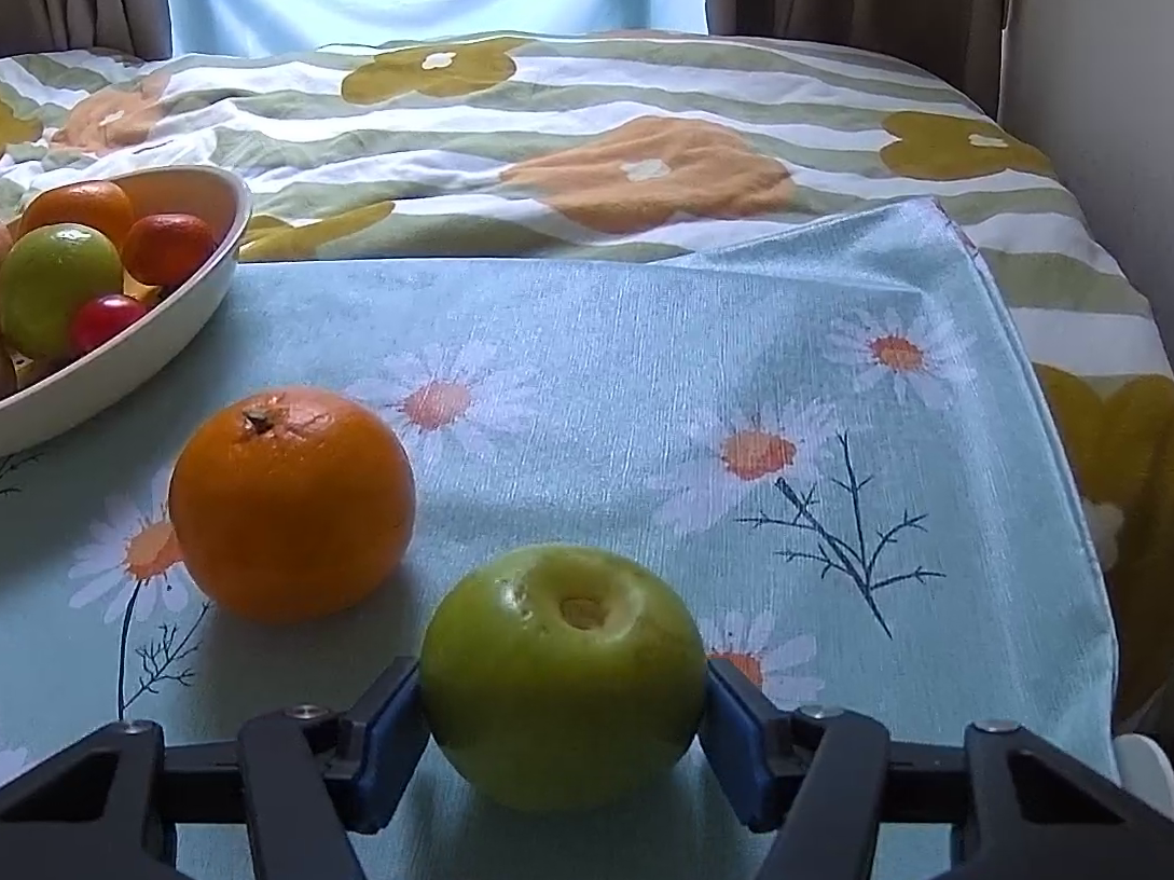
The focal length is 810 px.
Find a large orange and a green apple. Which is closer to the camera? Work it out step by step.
Large orange: at (292, 503), depth ~ 16.7 cm
Green apple: at (563, 675), depth ~ 11.9 cm
Depths: 11.9 < 16.7
Closer: green apple
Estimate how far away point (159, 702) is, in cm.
17.9
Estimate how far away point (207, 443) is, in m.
0.175
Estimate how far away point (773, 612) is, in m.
0.187
